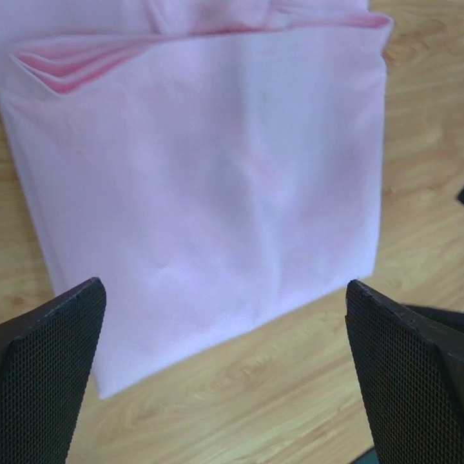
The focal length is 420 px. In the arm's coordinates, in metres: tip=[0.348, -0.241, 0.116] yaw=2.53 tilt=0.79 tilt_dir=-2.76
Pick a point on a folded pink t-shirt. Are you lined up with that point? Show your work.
Folded pink t-shirt: pixel (194, 174)
Going straight down, the gripper lands at: (135, 230)
Offset right in the picture ~ 0.037 m
Offset up in the picture ~ 0.031 m
Picture right, in the arm's axes = (cos(yaw), sin(yaw)) = (cos(2.53), sin(2.53)) = (-0.819, 0.574)
Picture up, in the arm's axes = (-sin(yaw), cos(yaw)) = (-0.574, -0.819)
Move = offset right * picture right + offset up * picture up = 0.037 * (-0.819, 0.574) + 0.031 * (-0.574, -0.819) = (-0.048, -0.004) m
Target = tip + move = (0.348, -0.241) + (-0.048, -0.004) = (0.300, -0.245) m
Distance to move = sqrt((-0.048)**2 + (-0.004)**2) = 0.048 m
Lined up (within 0.02 m)? 0.048 >= 0.02, so no
